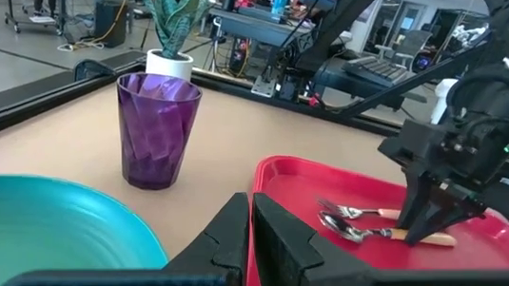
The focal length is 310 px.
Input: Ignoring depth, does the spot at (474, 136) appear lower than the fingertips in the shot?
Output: no
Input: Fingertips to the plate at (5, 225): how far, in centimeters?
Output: 25.2 cm
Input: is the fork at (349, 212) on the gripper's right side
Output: yes
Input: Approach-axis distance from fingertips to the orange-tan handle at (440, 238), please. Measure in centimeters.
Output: 22.4 cm
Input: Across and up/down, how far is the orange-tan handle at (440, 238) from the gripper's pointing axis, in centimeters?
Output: right: 26.0 cm, down: 17.5 cm
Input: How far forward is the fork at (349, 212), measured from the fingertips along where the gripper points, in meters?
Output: 0.251 m
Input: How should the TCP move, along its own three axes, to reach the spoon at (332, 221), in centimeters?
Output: right: 11.9 cm, down: 14.7 cm, forward: 21.8 cm
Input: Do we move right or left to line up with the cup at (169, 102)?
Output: left
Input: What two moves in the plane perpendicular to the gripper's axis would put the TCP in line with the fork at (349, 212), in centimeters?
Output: right: 15.3 cm, down: 15.3 cm
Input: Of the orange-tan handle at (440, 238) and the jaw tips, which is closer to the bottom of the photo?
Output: the orange-tan handle at (440, 238)
